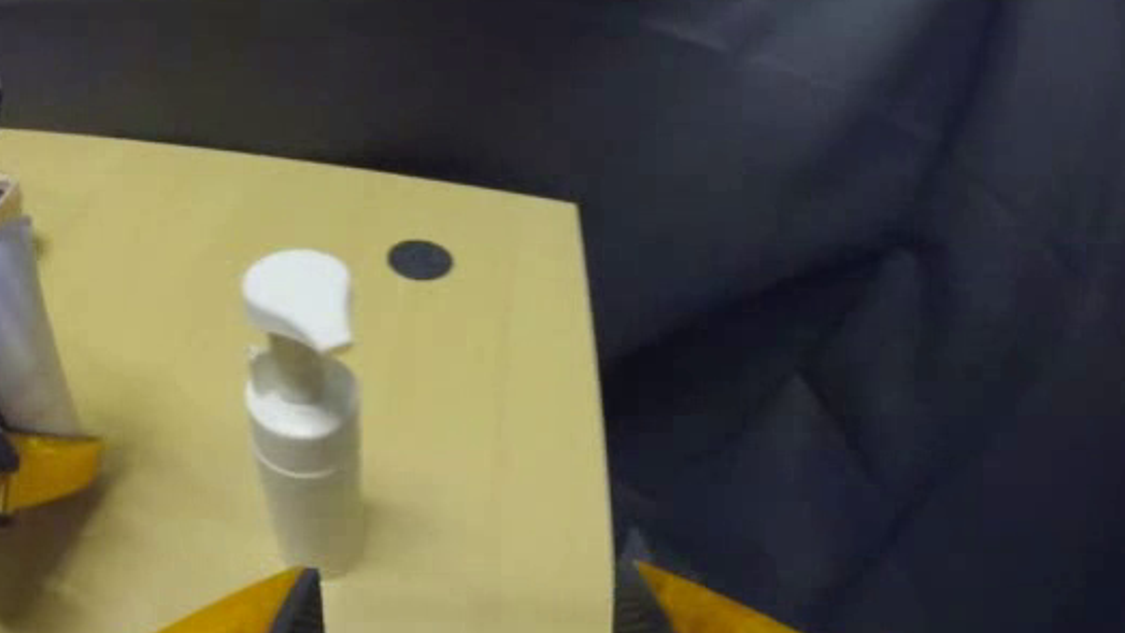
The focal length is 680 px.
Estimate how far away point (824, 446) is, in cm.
75.5
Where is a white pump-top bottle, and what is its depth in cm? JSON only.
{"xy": [300, 285], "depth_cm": 23.5}
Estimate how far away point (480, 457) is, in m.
0.415
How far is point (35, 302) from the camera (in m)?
0.275
